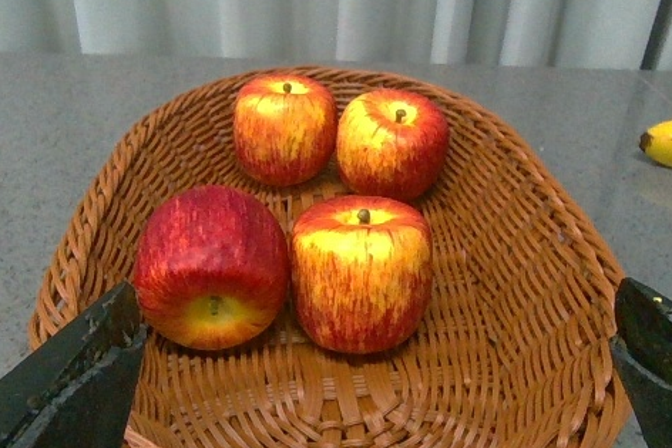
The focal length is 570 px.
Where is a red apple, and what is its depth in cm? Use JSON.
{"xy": [285, 114], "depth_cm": 35.7}
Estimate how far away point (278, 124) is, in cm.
35.5
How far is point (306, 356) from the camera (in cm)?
26.5
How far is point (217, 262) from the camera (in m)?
0.229
